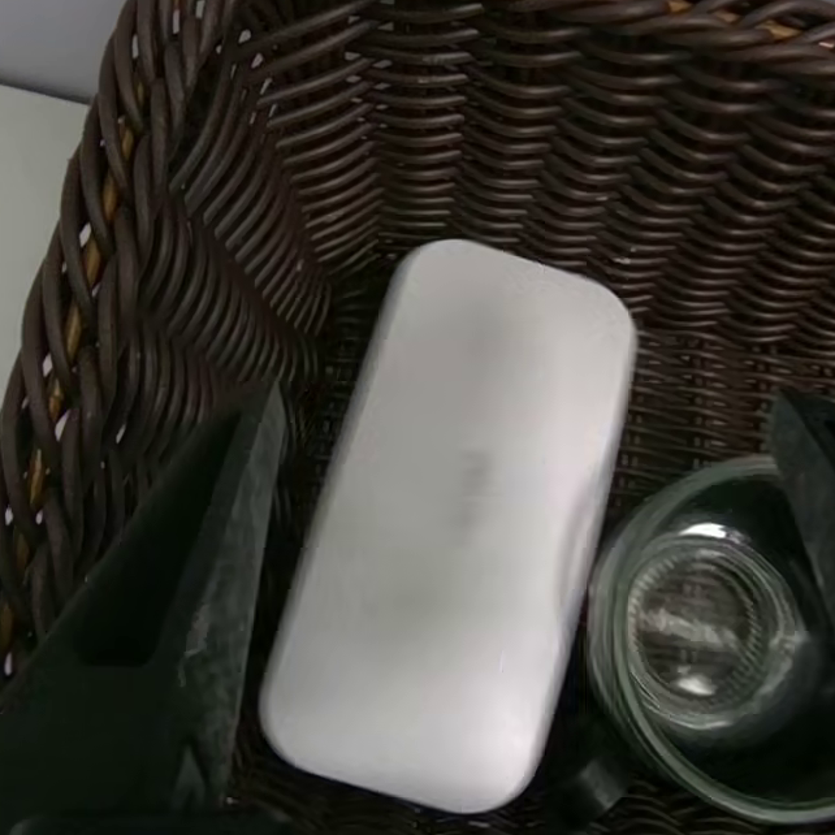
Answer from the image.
Side to side, the width of the white case is about 3 inches.
The physical length of the white case comes to roughly 5 inches.
